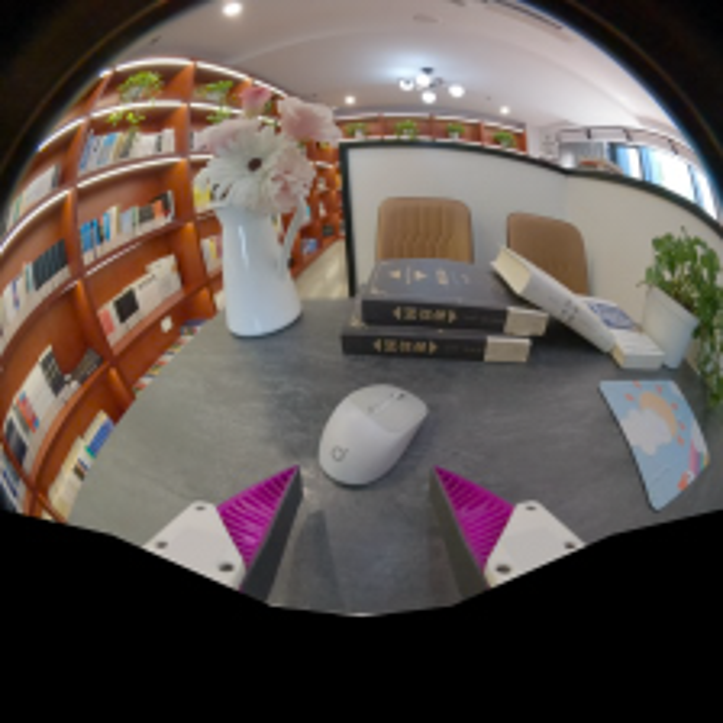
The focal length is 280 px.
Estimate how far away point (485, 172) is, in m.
0.986
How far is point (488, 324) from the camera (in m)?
0.316
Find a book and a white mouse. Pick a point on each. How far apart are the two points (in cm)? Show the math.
Book: at (401, 292), depth ≈ 33.6 cm
White mouse: at (369, 427), depth ≈ 20.9 cm
Gap across the image ≈ 14.1 cm
Depth gap = 33.6 - 20.9 = 12.7 cm
Straight-line distance = √(gap across the image² + depth gap²) = √(14.1² + 12.7²) = 19.0 cm
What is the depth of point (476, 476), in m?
0.203
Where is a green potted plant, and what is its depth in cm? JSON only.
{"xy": [405, 130], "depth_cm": 316.2}
